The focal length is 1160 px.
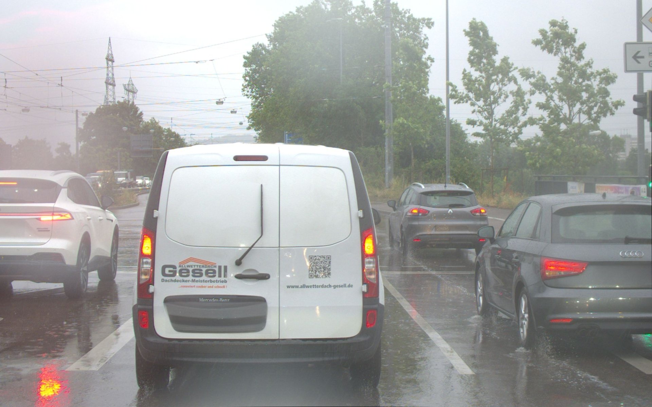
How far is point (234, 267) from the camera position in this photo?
300 inches

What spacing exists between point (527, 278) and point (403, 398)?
242 centimetres

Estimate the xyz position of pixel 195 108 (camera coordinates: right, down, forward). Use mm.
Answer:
(-839, -591, 7596)

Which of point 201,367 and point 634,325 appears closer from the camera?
point 201,367

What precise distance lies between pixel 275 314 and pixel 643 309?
3.59 meters

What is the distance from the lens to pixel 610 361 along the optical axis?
9.69 metres

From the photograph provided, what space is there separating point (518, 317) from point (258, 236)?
334cm

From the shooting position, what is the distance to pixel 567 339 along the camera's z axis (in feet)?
31.9

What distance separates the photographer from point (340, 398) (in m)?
7.73

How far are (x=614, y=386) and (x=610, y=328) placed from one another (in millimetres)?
475

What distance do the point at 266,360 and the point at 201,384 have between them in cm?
45

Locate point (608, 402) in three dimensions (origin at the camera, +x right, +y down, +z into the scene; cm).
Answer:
(234, 166, 956)

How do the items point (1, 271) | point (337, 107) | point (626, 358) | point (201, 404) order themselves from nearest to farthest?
point (201, 404) < point (626, 358) < point (1, 271) < point (337, 107)

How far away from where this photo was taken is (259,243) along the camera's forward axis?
760 centimetres

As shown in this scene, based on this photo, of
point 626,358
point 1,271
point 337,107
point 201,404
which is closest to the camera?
point 201,404

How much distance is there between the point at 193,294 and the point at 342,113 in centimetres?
6972

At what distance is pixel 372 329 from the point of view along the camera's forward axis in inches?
297

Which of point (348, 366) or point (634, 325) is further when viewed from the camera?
point (634, 325)

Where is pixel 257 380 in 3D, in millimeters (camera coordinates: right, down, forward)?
(-431, 1173, 7571)

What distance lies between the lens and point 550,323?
31.9 ft

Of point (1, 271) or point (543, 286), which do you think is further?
point (1, 271)

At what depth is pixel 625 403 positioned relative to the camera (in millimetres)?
9633

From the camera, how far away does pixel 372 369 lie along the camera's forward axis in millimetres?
7622
